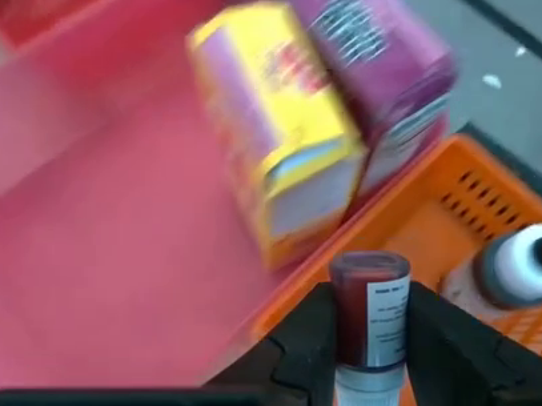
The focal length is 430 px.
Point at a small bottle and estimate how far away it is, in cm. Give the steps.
Position in the image: (528, 265)
Opposite edges: (508, 236), (536, 305)
Size in the image = sqrt((536 - 508)^2 + (305 - 236)^2) = 74 px
Real size ≈ 3.0 cm
Distance = focal length * real size / size in the image = 430 * 3.0 / 74 = 17.4 cm
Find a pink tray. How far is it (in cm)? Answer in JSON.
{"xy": [84, 278], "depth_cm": 25.2}
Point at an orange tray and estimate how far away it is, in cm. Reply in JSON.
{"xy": [457, 203], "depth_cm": 26.6}
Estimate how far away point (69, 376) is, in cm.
23.4
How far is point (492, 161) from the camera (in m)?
0.233
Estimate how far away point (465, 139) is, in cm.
23.6
